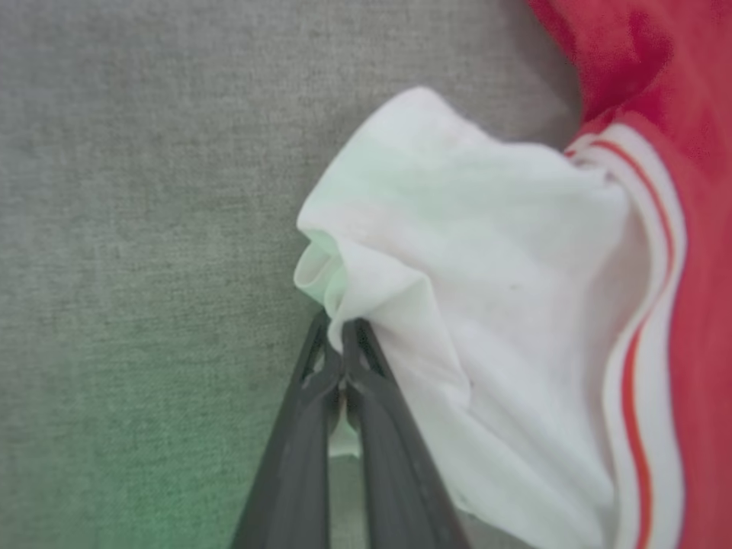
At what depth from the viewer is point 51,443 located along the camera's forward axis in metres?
0.085

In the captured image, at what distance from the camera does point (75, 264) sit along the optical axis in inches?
3.34

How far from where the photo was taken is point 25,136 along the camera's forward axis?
0.082 meters

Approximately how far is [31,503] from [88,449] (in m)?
0.020

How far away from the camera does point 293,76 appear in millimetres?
96

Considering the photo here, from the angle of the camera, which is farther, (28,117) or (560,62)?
(560,62)

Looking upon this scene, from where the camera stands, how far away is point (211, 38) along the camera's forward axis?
92 mm

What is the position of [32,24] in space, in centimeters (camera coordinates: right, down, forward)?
(-8.4, -6.3, 8.3)

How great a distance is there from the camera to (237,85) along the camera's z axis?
9.3 cm

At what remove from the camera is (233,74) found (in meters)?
0.093

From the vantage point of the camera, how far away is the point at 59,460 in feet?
0.280

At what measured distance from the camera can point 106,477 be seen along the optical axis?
0.290 ft

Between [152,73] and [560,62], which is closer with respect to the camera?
[152,73]

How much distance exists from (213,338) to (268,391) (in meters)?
0.020

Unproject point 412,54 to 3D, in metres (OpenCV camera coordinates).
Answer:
(0.013, -0.061, 0.103)

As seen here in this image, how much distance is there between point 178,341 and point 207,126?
0.179ft

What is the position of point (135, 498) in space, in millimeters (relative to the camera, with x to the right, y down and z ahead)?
(-58, 57, 90)

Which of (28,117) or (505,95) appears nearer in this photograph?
(28,117)

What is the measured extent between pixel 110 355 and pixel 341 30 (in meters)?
0.103

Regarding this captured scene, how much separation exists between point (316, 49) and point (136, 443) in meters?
0.112
